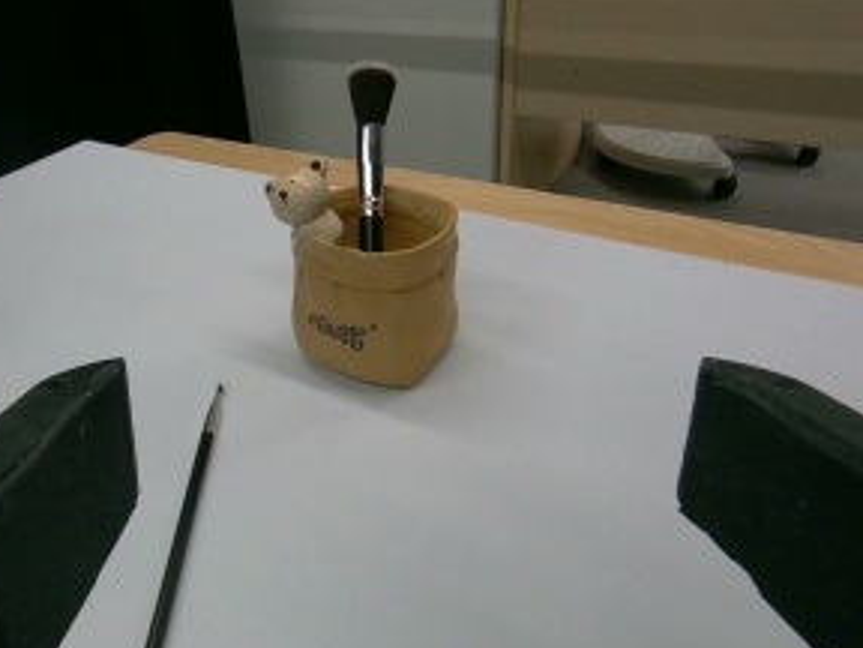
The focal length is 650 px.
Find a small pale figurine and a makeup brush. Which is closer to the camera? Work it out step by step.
Small pale figurine: at (301, 190), depth ≈ 28.4 cm
Makeup brush: at (370, 82), depth ≈ 31.4 cm
Compare the depths: 28.4 < 31.4
Answer: small pale figurine
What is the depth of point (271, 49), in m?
1.72
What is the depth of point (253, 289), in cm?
41.1
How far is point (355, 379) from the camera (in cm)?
32.9
